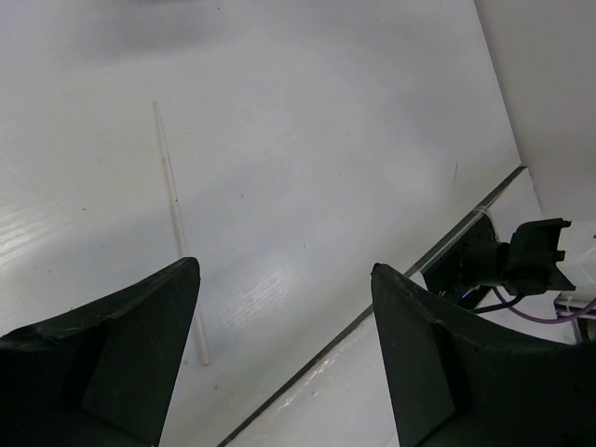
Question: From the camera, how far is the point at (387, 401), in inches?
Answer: 17.7

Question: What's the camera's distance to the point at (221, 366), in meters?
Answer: 0.331

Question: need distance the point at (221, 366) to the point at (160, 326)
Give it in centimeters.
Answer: 24.2

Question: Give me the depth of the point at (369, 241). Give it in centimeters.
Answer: 45.2

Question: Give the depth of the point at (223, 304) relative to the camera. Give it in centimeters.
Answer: 33.7

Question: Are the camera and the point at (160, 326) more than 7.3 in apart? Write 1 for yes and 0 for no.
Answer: 0

